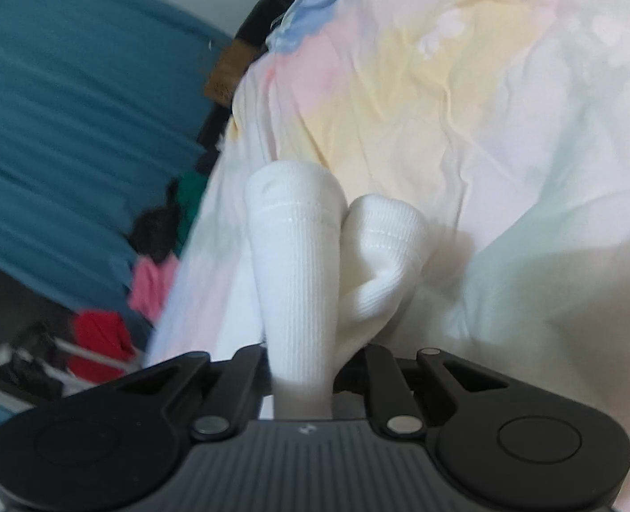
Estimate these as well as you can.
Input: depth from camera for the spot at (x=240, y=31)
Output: That's 122.1 centimeters.
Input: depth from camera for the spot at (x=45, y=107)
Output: That's 104.1 centimeters.
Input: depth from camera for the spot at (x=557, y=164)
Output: That's 13.9 centimeters.
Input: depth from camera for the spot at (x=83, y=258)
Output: That's 127.3 centimeters.
